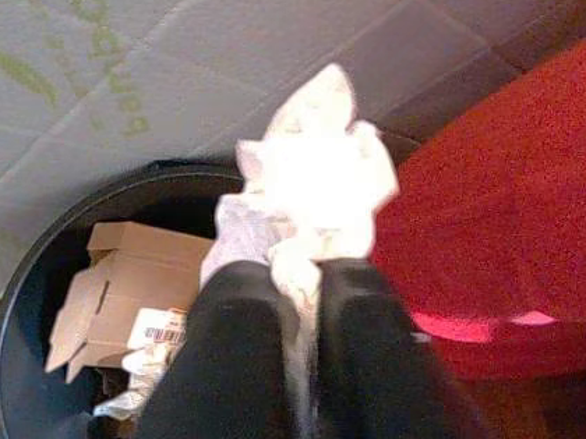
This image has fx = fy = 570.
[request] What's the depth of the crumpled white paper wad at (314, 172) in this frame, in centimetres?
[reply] 10.6 cm
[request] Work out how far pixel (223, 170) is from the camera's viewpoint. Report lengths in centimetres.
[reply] 45.0 cm
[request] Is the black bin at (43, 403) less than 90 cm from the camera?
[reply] yes
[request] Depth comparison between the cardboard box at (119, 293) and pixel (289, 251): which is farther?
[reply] the cardboard box at (119, 293)
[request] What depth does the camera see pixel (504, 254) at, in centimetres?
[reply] 26.8 cm
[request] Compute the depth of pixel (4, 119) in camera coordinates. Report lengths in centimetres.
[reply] 32.8 cm
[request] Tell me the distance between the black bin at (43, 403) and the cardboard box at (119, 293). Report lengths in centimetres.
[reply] 10.9 cm
